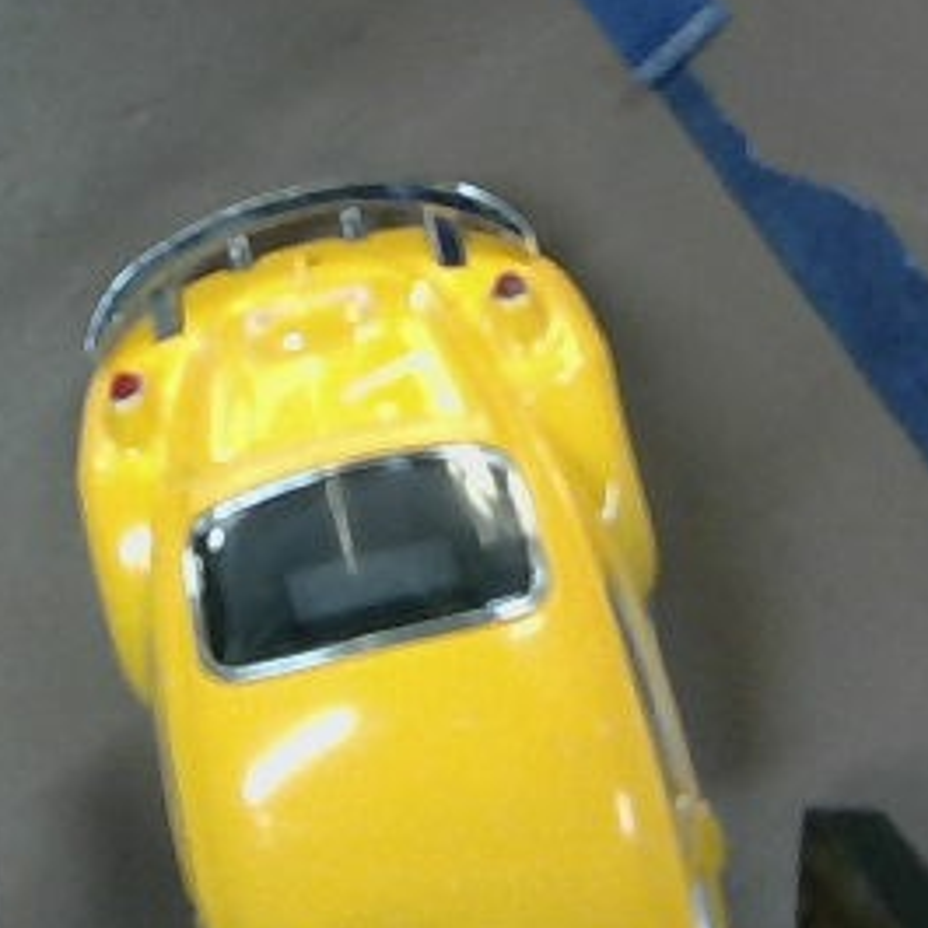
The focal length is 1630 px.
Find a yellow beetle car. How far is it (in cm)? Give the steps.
Pixel: (369, 523)
Endpoints: (158, 750), (649, 633)
Size in pixels = sqrt((649 - 158)^2 + (750 - 633)^2) = 505 px
Real size ≈ 4.0 cm
Distance = focal length * real size / size in pixels = 1630 * 4.0 / 505 = 12.9 cm
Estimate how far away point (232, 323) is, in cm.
14.0
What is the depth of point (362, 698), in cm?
12.2
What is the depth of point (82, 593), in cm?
16.3
